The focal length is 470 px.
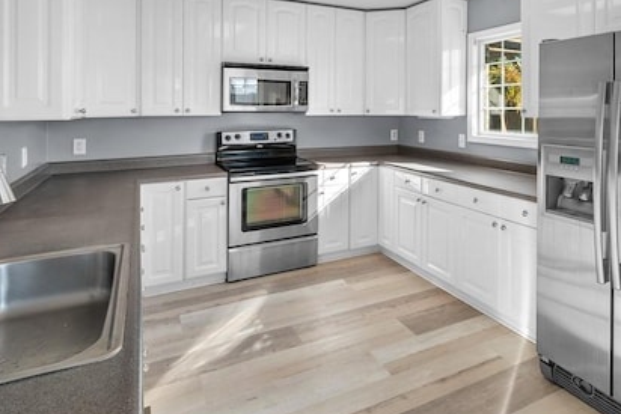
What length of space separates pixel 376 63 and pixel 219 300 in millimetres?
2598

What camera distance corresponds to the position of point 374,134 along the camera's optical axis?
5.00 meters

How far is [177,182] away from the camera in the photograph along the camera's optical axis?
3681mm

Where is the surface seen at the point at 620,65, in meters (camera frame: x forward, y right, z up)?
(1.79, 1.31, 0.60)

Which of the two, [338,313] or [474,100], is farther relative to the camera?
[474,100]

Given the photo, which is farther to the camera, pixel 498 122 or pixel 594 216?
pixel 498 122

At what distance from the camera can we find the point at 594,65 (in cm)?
190

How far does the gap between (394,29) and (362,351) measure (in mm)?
3058

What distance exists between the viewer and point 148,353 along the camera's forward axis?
9.45ft

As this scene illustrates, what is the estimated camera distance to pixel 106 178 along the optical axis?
3.62m

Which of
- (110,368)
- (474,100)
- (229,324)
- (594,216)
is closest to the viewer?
(110,368)

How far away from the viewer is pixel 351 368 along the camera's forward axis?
2.58 m

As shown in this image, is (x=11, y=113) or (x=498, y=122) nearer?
(x=11, y=113)

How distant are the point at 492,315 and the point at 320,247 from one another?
5.46 ft

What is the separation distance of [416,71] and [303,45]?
1064 mm

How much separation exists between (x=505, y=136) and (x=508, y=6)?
39.9 inches

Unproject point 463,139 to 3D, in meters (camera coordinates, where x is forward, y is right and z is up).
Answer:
(4.05, 1.39, 0.62)

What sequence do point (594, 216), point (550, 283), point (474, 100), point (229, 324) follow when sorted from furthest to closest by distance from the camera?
point (474, 100) → point (229, 324) → point (550, 283) → point (594, 216)

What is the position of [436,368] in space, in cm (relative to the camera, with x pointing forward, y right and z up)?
(252, 69, -87)

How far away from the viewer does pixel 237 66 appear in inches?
156

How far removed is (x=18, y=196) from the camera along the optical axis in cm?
286

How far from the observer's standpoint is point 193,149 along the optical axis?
14.2 ft

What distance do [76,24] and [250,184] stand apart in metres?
1.65
